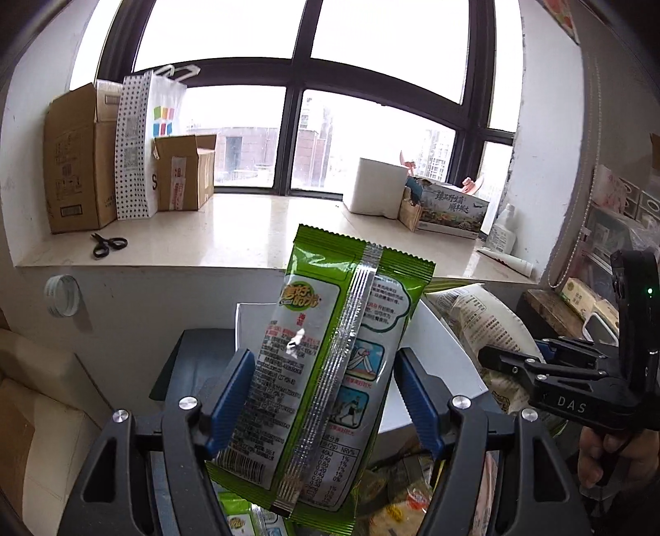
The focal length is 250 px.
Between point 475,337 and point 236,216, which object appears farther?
point 236,216

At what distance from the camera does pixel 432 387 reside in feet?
0.26

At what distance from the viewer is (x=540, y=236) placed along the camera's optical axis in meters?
0.56

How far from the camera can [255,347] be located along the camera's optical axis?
367 mm

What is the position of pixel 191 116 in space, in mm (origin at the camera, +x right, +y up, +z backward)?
(-471, 600, -654)

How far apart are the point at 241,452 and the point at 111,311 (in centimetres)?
48.4

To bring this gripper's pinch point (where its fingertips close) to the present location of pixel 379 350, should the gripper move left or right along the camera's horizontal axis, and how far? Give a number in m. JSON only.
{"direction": "right", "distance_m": 0.024}

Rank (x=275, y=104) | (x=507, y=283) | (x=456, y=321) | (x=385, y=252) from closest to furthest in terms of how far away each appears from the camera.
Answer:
(x=385, y=252), (x=456, y=321), (x=507, y=283), (x=275, y=104)

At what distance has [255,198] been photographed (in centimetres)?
77.5

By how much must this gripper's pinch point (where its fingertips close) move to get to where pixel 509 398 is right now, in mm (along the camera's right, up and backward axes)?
(144, -52, -14)

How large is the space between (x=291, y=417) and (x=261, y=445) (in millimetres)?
19

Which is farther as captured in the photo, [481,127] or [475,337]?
[481,127]

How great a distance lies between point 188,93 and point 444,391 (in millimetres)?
1016

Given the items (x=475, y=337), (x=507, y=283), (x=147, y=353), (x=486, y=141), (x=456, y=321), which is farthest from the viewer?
(x=486, y=141)

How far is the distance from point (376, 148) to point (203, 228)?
71.3 centimetres

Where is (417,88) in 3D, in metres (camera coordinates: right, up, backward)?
(0.349, 0.746, -0.694)

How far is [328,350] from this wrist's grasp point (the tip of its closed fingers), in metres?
0.03

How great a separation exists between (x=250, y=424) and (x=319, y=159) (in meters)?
0.92

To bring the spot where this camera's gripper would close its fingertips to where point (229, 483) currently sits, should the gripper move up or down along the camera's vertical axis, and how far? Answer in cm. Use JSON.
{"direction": "down", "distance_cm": 5.5}

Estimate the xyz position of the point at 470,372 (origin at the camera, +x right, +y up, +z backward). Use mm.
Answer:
(194, -115, -284)

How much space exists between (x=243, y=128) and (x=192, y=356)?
76.2cm

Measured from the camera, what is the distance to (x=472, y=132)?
792 mm

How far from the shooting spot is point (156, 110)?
1.430 ft

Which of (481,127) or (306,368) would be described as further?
(481,127)

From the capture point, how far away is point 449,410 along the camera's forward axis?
67 mm

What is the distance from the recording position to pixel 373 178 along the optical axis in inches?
28.02

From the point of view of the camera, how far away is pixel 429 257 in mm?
558
